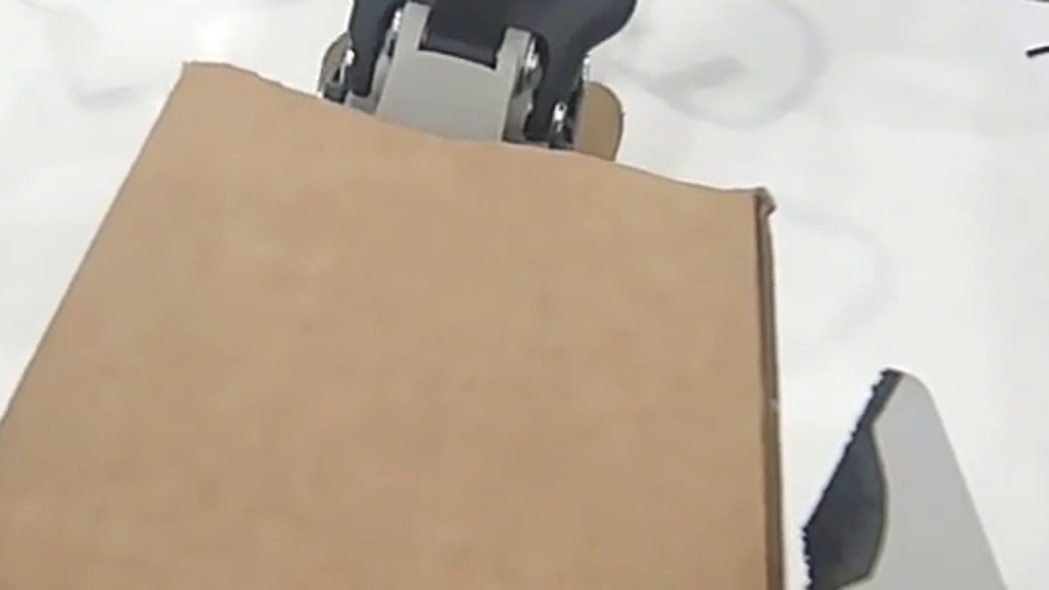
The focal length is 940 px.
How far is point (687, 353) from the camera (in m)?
0.106
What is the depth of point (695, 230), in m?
0.118
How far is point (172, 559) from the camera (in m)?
0.088
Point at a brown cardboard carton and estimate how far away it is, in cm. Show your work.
Location: (372, 499)
Edge pixels: (20, 385), (779, 566)
Size in the image = √((779 - 20)² + (566 - 385)²) = 780 px
Actual size ≈ 7.9 cm
Distance = focal length × actual size / size in the image = 940 × 7.9 / 780 = 9.5 cm
